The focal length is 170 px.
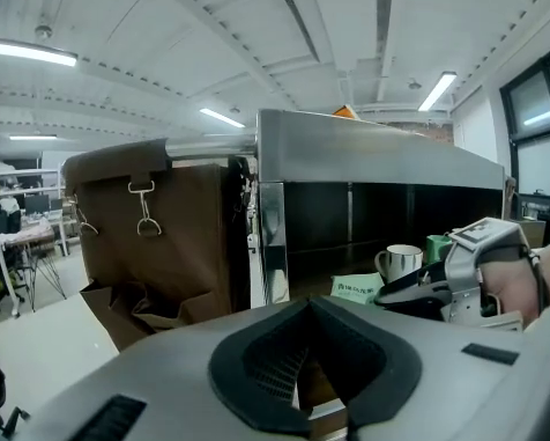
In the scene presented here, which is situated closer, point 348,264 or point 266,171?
point 266,171

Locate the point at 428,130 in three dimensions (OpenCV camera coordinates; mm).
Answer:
(3051, -1868, 2477)

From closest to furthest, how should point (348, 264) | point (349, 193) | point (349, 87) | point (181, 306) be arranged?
point (181, 306) → point (348, 264) → point (349, 193) → point (349, 87)

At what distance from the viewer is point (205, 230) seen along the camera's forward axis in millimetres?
189

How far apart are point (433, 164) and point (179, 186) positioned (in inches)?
14.03

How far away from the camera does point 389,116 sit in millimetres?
2682

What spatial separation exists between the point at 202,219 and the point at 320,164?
0.140 m

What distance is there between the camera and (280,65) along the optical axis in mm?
2032

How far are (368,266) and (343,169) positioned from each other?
388mm

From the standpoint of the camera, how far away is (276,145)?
17.2 cm

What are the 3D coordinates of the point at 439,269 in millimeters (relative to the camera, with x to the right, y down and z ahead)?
(183, 58, 142)

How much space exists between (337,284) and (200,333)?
0.778 feet

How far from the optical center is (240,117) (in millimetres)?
3443

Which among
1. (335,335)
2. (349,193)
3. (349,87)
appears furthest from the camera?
(349,87)

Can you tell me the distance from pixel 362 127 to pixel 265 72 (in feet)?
9.549

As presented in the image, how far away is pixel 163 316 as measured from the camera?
0.196 m

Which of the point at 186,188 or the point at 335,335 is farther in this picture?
the point at 186,188

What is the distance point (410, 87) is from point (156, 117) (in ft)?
16.117

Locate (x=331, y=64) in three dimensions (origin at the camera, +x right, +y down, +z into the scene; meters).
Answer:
(0.707, -2.225, 1.877)

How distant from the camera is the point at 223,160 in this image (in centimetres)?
18.7

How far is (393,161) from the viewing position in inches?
7.50

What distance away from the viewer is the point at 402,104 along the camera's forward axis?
94.01 inches

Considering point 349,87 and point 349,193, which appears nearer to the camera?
point 349,193
